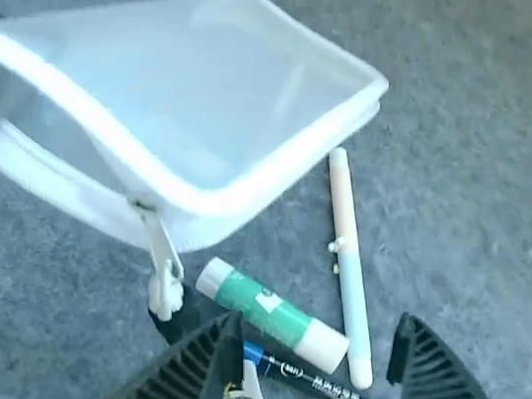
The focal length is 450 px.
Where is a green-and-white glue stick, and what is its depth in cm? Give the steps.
Location: (303, 332)
Endpoints: (203, 269), (342, 358)
Apparent span = sqrt((342 - 203)^2 + (358 - 269)^2) = 165 px
True span ≈ 8.0 cm
Depth = focal length * true span / apparent span = 450 * 8.0 / 165 = 21.8 cm
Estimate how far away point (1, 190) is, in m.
0.24
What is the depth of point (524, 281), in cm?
26.4
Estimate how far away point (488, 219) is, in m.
0.28
